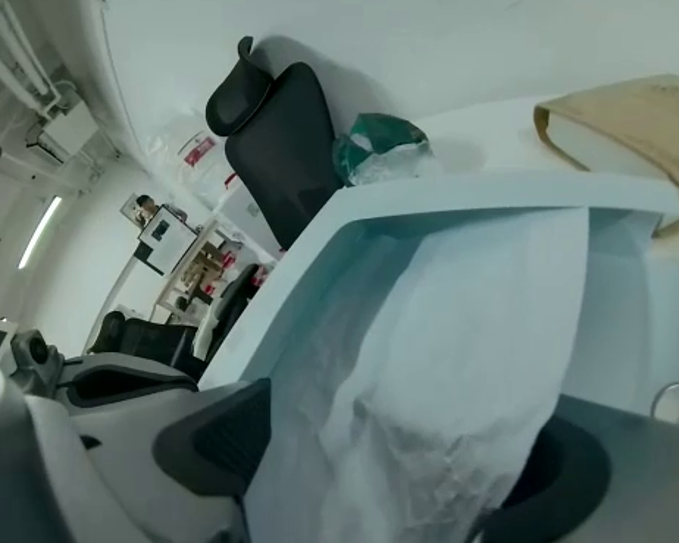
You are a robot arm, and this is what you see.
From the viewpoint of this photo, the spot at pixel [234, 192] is 1.052 m away.
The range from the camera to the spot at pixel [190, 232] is 2.023 m.
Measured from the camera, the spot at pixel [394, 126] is 0.210 m away.
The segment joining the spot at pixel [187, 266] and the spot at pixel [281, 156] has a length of 1.907 m.
